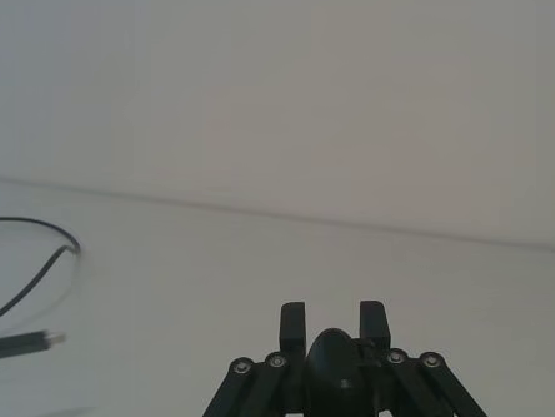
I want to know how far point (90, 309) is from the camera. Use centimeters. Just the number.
40.5
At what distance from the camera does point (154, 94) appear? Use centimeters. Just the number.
58.8
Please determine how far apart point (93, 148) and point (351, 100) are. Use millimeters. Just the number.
331
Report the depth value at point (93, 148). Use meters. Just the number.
0.638
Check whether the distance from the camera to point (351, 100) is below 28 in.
Yes
